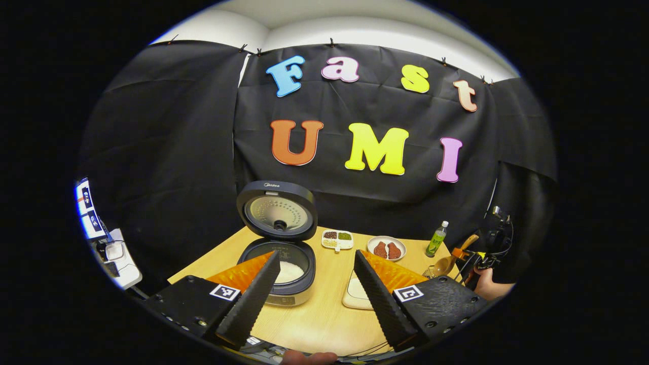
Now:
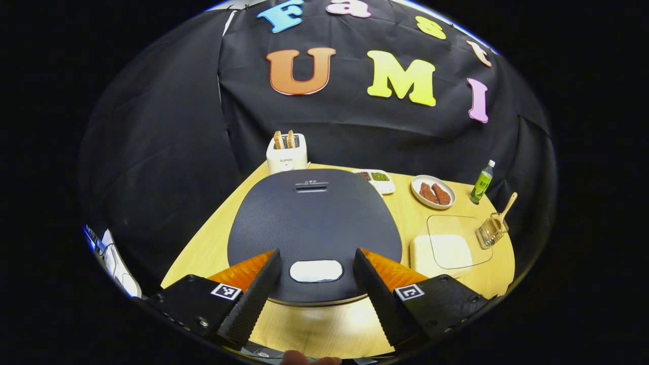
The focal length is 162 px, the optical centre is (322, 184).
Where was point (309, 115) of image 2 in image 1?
[298, 183]
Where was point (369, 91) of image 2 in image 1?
[346, 165]
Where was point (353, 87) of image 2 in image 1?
[334, 160]
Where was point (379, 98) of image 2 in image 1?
[354, 171]
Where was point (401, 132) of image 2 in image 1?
[370, 199]
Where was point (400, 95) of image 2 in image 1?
[372, 167]
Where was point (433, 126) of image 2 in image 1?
[400, 194]
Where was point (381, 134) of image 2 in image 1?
[353, 201]
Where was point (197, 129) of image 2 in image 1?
[213, 178]
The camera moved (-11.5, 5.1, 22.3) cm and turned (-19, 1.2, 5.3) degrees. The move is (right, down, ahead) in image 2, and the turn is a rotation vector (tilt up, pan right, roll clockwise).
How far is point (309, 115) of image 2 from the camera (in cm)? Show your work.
In image 1: (298, 183)
Lens distortion: too large to triangulate
Estimated depth ~ 66.3 cm
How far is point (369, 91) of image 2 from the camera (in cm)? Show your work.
In image 1: (346, 165)
Lens distortion: too large to triangulate
Estimated depth ~ 57.8 cm
